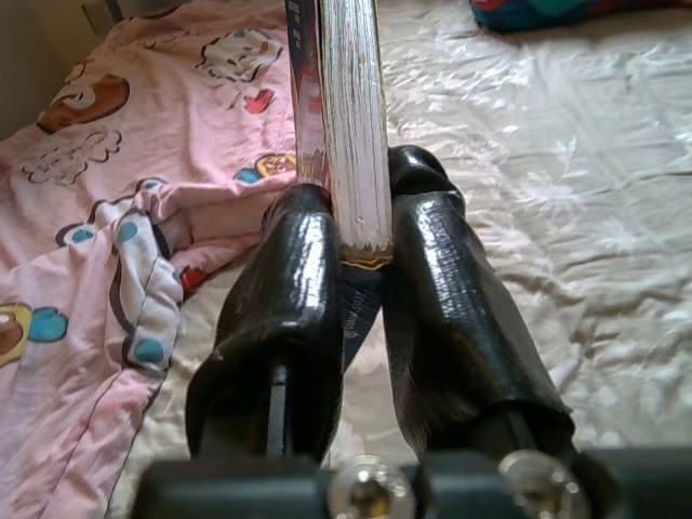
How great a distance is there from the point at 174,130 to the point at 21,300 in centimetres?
40.2

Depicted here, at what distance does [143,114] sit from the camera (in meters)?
0.787

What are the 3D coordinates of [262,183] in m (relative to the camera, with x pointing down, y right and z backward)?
(-0.089, -0.097, -0.520)

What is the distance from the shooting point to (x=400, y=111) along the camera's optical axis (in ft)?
2.468

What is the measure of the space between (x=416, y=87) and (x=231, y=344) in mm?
825

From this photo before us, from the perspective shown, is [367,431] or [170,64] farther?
[170,64]

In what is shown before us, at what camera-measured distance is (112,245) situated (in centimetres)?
48.0

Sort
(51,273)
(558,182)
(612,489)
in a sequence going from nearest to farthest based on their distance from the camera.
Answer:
(612,489)
(51,273)
(558,182)

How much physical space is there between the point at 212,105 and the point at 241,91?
67 mm

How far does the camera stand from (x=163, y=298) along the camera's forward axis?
455mm

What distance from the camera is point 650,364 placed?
40.0cm

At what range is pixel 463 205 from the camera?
3.13 inches

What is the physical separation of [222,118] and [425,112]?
356 mm

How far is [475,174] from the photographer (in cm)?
61.9

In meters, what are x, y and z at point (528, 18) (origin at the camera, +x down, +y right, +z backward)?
(-0.505, 0.395, -0.899)

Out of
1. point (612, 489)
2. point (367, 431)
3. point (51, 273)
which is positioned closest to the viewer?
point (612, 489)

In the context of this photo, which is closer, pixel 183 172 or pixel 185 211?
pixel 185 211

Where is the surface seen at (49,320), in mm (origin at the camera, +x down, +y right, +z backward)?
(64, -294, -431)

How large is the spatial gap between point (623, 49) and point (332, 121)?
1.001 metres

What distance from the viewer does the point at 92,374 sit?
414mm

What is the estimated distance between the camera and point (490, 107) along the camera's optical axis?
73.6 cm

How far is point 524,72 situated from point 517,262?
0.486 m
